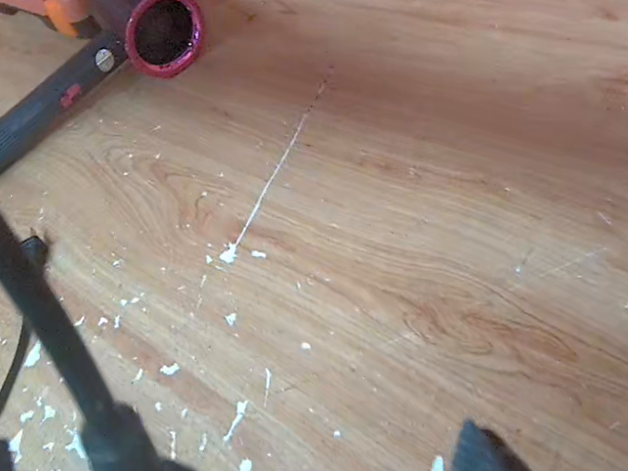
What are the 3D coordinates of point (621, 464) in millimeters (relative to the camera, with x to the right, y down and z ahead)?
(125, 85, 301)

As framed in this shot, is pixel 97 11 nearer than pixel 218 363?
No

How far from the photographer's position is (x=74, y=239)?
456 millimetres

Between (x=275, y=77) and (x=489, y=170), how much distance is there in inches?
7.55

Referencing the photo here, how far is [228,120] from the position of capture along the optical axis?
48.6 cm

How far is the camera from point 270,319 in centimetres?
37.9

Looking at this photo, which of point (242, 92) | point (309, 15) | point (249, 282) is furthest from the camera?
point (309, 15)

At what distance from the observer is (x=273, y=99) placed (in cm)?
48.8

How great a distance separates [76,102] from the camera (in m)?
0.527

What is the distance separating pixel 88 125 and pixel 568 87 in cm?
38.5

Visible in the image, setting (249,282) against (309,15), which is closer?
(249,282)

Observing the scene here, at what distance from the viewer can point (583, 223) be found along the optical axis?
364 millimetres

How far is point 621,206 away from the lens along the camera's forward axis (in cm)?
36.5

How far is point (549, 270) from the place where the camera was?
1.165 feet

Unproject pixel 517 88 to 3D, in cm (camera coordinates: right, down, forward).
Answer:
(13.4, -9.6, 43.0)

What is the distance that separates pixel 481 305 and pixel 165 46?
34.3 centimetres

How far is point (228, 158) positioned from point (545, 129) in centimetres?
21.6

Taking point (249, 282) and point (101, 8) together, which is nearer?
point (249, 282)

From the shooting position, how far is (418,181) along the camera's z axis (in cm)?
40.8

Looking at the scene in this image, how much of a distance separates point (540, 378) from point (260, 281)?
15.9 centimetres

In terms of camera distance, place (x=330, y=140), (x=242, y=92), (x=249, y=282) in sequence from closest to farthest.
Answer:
(x=249, y=282), (x=330, y=140), (x=242, y=92)

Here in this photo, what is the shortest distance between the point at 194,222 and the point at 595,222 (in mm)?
247

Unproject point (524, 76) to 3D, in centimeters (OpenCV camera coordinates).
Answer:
(14.1, -10.4, 43.5)
